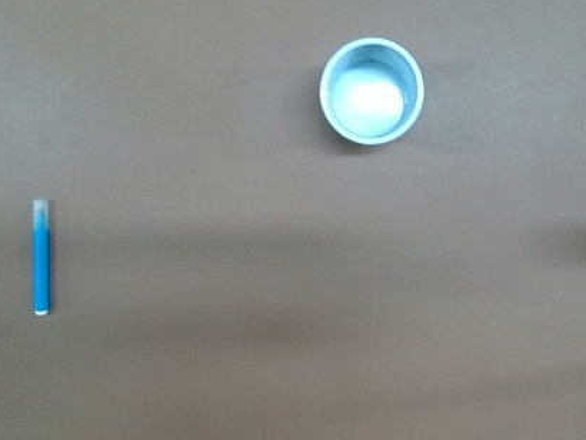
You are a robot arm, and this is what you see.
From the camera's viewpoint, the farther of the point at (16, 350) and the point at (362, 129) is the point at (16, 350).
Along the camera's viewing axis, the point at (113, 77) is sixty-two centimetres out.
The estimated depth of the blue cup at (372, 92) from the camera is fifty-seven centimetres.
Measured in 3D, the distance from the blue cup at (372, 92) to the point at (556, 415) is forty-two centimetres.
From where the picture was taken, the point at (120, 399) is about sixty-six centimetres away.
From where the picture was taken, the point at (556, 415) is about fifty-nine centimetres away.
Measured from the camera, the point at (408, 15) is fifty-seven centimetres away.
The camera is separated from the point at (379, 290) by sixty centimetres.
